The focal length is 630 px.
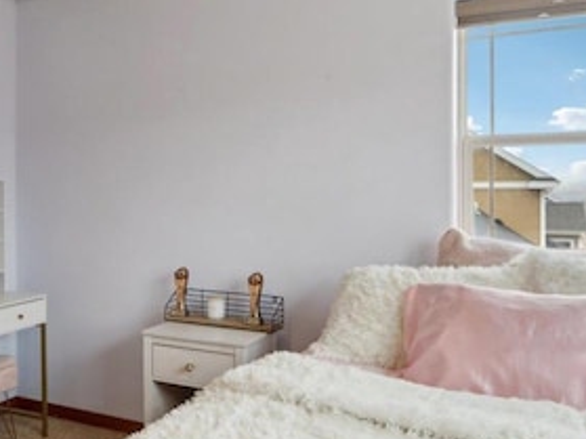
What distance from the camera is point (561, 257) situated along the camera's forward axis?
2.32m

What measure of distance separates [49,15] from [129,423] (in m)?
2.37

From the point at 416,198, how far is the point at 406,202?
1.8 inches

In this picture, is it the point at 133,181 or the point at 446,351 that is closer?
the point at 446,351

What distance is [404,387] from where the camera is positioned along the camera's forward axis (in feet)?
6.02

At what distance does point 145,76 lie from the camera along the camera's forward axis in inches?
130

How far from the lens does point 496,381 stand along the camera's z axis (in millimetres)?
1936

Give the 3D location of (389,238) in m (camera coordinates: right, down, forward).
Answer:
(0.40, 0.08, 2.89)

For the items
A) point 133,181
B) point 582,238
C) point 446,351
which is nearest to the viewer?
point 446,351

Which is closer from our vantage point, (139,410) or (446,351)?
(446,351)

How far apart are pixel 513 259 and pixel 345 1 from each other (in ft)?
4.43

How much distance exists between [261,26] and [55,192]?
1.51 m

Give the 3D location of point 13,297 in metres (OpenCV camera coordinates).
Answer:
(-1.48, 0.41, 3.14)

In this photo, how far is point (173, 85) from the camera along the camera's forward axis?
3.26 m

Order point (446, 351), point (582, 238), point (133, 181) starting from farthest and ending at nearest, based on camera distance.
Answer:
1. point (133, 181)
2. point (582, 238)
3. point (446, 351)

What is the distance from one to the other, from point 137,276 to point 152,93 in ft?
3.25

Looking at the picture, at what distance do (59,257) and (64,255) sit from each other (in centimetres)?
3

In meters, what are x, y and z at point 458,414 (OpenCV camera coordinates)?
(0.38, 0.47, 1.61)

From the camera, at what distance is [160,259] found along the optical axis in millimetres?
3309

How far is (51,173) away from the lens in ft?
11.5

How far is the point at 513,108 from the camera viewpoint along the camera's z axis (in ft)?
9.42

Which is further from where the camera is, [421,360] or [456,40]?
[456,40]

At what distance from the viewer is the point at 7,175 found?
3524 millimetres
